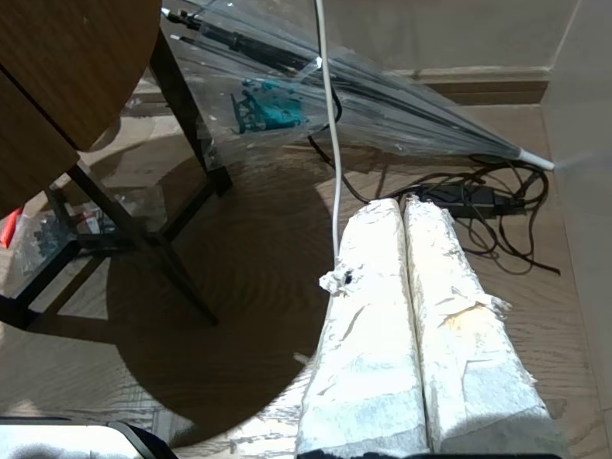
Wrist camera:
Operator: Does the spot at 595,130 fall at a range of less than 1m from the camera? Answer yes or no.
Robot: yes
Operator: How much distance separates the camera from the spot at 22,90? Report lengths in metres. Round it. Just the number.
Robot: 0.29
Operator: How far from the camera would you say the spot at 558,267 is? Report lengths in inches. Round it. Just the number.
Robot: 28
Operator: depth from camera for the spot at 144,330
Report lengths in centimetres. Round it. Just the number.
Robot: 73
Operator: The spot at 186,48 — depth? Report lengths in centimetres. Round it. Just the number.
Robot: 71
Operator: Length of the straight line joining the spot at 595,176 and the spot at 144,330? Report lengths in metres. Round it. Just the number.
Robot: 0.65
